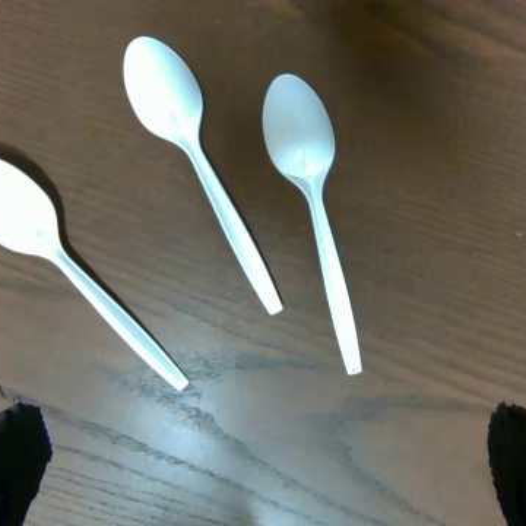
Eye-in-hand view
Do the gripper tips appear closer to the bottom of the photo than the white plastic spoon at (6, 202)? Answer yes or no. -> Yes
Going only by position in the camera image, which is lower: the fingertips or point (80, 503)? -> Point (80, 503)
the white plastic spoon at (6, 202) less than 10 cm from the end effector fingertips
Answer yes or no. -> No
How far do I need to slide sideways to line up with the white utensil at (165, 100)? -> Left: 5 cm
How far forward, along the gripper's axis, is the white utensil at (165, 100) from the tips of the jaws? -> 20 cm
